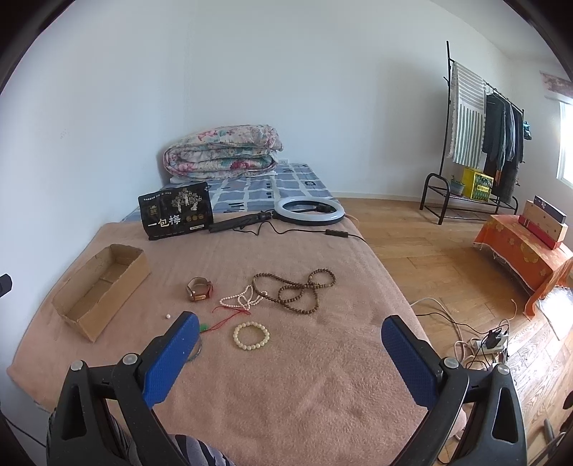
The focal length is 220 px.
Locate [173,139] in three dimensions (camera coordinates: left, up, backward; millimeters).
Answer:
(834, 799, -1306)

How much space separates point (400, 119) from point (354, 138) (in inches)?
19.98

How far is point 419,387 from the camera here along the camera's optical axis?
6.4cm

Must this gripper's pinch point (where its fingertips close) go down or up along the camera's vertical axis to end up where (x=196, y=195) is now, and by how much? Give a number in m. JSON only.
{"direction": "up", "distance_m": 0.202}

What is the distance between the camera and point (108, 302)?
0.327 meters

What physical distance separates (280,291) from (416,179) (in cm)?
206.7

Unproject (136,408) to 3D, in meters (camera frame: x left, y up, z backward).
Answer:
(0.046, -0.048, -0.042)

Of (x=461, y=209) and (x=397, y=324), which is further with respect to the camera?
(x=461, y=209)

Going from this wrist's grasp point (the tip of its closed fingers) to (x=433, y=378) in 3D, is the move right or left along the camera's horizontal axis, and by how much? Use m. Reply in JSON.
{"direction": "right", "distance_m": 0.052}

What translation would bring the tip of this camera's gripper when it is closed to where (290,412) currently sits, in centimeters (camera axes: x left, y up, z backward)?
(-0.2, -18.2, -10.8)

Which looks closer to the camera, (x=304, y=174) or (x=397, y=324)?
(x=397, y=324)

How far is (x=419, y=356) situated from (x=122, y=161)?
1193 mm

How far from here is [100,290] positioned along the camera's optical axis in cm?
39.6

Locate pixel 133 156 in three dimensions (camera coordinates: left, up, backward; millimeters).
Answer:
(802, 483, -865)

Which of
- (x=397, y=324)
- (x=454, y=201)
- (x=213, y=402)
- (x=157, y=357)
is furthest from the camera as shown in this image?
(x=454, y=201)

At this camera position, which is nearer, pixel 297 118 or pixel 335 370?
pixel 335 370

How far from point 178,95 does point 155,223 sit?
53.02 inches

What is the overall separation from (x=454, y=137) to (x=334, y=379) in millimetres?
1976

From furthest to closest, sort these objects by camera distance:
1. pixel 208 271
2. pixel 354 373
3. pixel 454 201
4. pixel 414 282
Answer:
pixel 454 201, pixel 414 282, pixel 208 271, pixel 354 373

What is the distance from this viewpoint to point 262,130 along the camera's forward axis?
3.788 feet

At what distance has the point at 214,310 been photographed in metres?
0.393

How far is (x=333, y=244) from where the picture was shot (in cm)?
60.3

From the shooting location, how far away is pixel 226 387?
26.5cm

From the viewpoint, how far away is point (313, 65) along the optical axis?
1.284 metres

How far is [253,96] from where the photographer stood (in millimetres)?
1396

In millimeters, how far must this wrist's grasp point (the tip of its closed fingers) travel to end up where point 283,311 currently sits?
282

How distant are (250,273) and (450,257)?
4.190 ft
